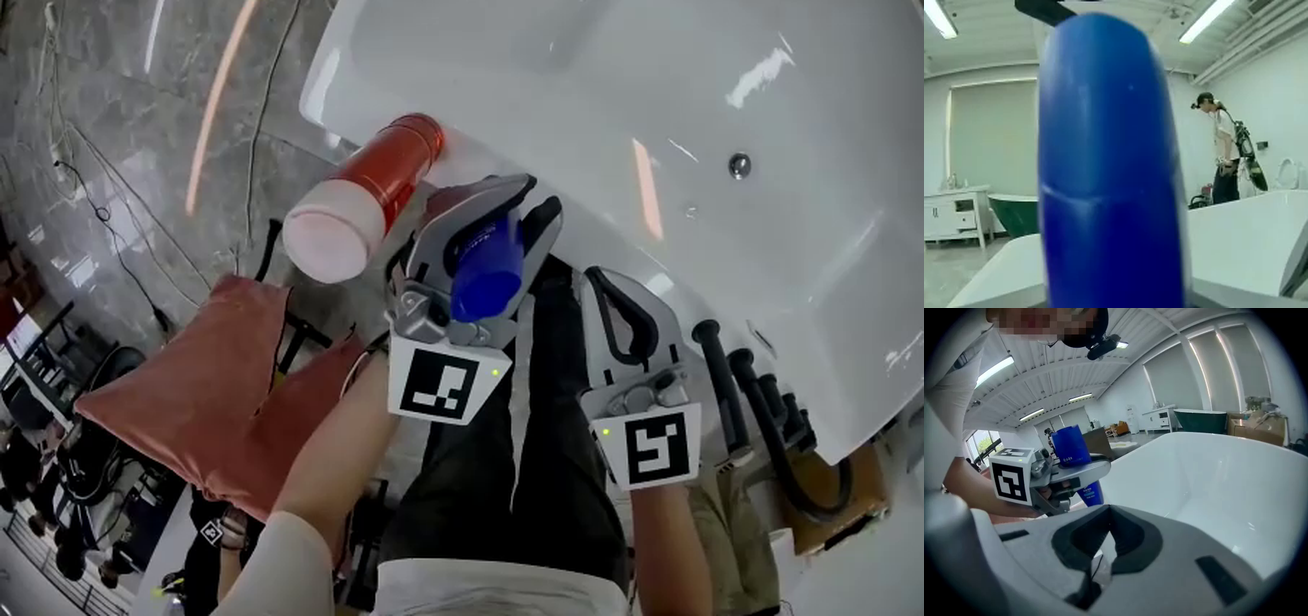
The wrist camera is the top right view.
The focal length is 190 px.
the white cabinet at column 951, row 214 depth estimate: 87.9 in
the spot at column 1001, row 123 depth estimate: 127.5 in
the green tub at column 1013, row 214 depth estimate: 89.8 in
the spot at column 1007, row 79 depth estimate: 131.0 in
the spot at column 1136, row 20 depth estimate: 111.5 in
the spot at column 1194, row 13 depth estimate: 94.5 in
